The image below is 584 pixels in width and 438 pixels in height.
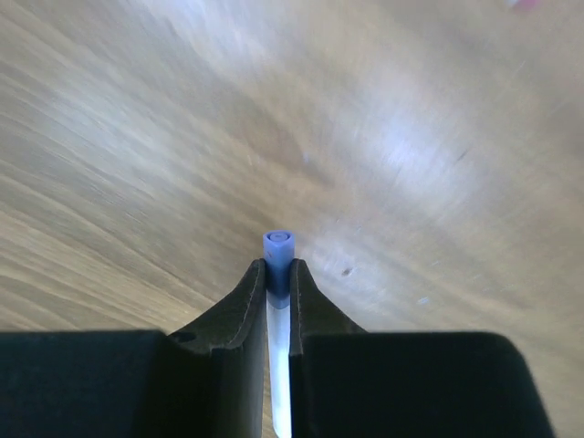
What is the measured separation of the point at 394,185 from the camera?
0.169 m

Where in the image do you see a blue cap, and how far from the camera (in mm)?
[279, 248], 140 mm

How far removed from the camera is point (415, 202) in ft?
0.566

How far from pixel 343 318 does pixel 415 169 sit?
10.4cm

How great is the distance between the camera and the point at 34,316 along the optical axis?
18.4cm

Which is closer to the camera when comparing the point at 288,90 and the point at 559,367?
the point at 288,90

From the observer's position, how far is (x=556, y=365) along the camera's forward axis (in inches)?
8.49

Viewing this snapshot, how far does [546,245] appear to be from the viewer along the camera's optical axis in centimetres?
18.5

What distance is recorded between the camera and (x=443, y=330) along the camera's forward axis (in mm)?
201

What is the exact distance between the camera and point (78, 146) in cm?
15.5

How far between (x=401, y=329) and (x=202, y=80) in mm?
163

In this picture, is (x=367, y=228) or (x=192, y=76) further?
(x=367, y=228)

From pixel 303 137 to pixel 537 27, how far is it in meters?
0.107

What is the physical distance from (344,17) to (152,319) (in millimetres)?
170

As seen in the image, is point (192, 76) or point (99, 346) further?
point (192, 76)

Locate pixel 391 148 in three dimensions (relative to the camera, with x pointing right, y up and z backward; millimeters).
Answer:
(44, 33, -162)

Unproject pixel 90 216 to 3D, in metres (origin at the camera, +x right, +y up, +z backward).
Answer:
(-0.095, 0.002, -0.166)

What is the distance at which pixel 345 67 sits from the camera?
14.9 centimetres
